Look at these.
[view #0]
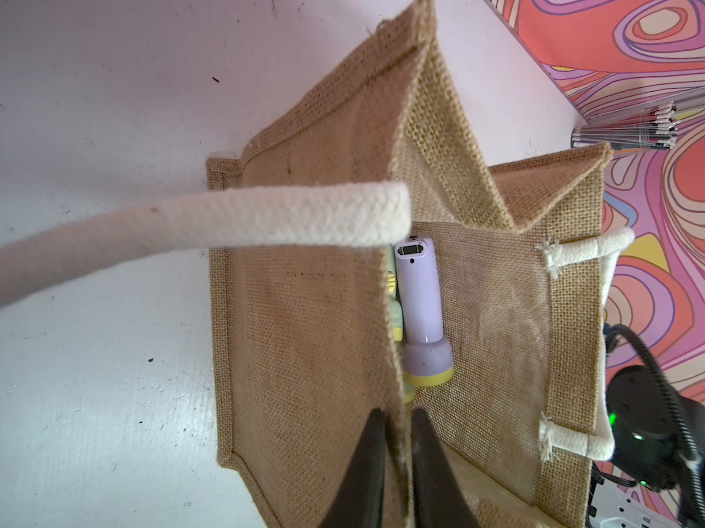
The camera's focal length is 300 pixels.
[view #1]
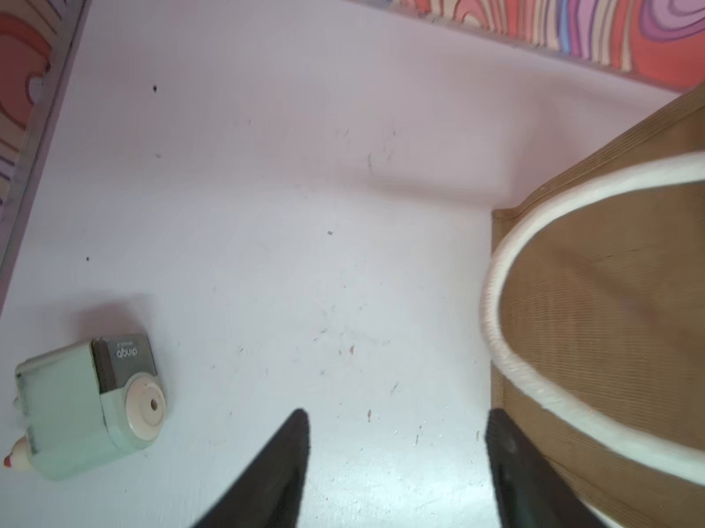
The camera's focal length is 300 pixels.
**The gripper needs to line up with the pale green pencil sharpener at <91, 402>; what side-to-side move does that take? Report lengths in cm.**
21.6 centimeters to the left

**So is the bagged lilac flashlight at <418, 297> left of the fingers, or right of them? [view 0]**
right

